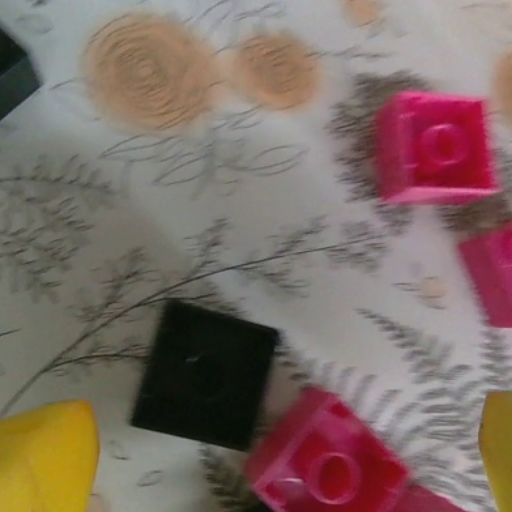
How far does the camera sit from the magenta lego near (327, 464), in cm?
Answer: Roughly 13.6 centimeters from the viewpoint.
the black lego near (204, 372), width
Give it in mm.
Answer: About 31 millimeters across.
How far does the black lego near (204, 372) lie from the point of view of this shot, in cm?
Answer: I'd say 12.8 centimeters.
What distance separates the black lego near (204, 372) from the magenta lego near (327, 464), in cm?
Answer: ~4.2 centimeters
